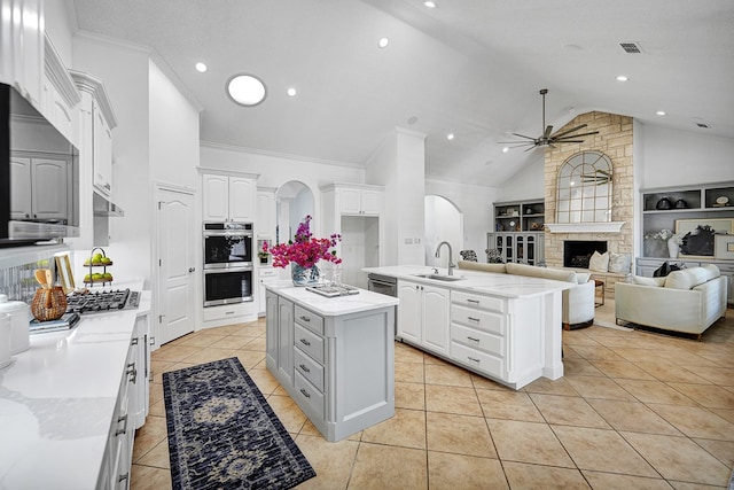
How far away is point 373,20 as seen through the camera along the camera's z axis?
13.0ft

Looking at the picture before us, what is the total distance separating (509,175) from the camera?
930cm

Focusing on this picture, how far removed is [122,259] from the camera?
358cm

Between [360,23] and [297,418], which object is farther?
[360,23]

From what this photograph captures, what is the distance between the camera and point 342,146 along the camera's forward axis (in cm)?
602

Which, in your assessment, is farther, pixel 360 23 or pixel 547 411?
pixel 360 23

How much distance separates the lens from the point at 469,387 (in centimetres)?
289

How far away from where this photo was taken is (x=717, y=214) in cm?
626

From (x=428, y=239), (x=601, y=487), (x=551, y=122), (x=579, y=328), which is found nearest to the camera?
(x=601, y=487)

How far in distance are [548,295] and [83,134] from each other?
3.59 m

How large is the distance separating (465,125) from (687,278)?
411 centimetres

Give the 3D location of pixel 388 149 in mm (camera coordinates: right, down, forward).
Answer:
(389, -1744, 6195)

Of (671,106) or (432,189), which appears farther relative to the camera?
(432,189)

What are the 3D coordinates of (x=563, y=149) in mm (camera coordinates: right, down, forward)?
(4590, -2221, 7891)

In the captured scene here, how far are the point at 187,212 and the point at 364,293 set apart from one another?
292 centimetres

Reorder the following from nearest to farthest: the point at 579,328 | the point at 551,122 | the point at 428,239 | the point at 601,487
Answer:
1. the point at 601,487
2. the point at 579,328
3. the point at 551,122
4. the point at 428,239

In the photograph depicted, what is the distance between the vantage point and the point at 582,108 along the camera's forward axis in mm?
6922

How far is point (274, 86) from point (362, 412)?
13.7ft

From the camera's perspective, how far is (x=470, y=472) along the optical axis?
73.6 inches

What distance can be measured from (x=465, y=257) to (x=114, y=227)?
663 cm

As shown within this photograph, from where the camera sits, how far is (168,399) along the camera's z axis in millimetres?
2678

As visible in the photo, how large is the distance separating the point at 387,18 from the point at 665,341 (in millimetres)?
5082

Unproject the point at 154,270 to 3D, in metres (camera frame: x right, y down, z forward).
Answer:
(-2.39, 0.28, 3.79)
